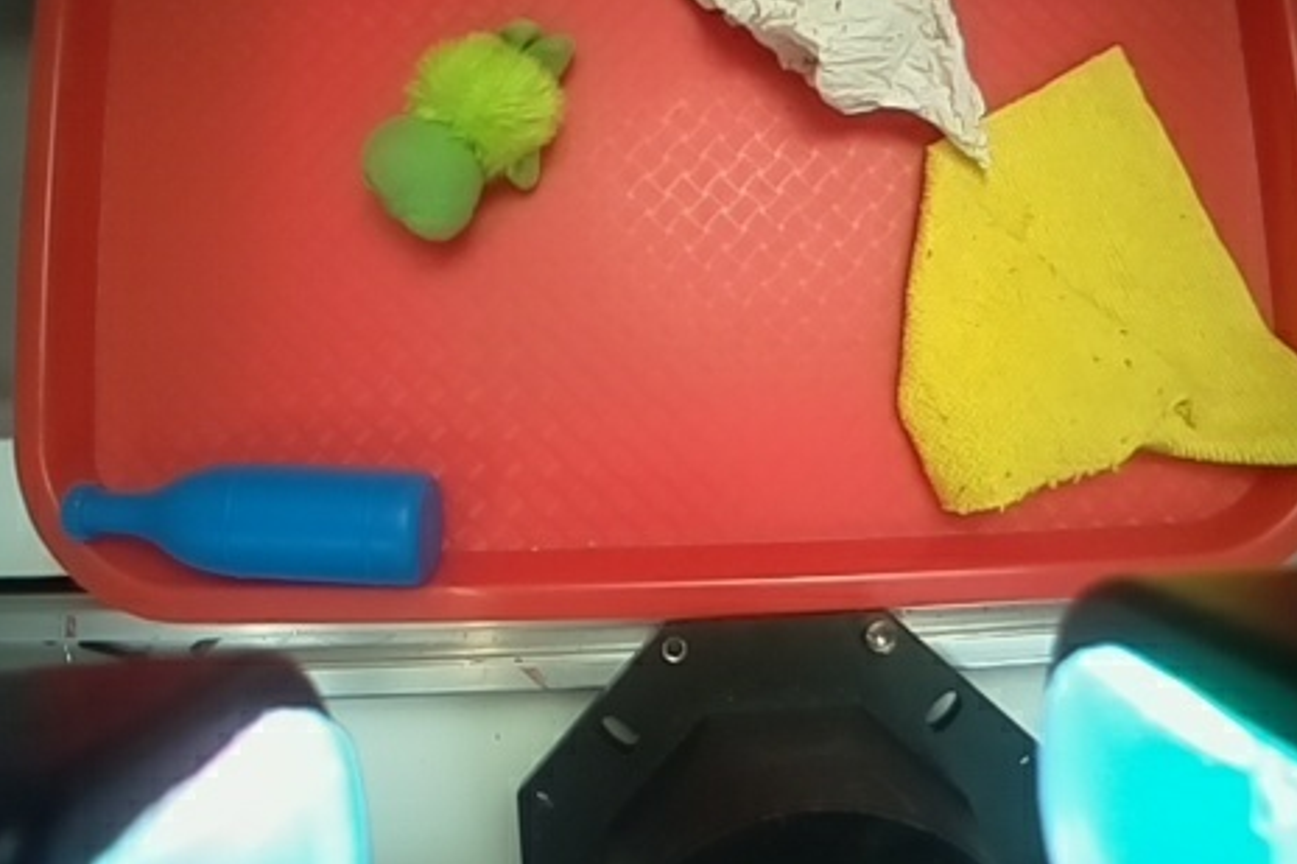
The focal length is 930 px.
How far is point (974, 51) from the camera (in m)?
0.297
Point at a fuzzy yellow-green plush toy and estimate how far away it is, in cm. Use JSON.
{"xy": [471, 130], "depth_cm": 27.0}
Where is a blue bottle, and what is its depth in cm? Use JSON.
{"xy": [266, 524], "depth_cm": 25.6}
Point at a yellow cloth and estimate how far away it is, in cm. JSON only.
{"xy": [1091, 303], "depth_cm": 28.3}
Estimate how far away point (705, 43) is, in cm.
29.7
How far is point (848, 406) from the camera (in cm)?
28.6
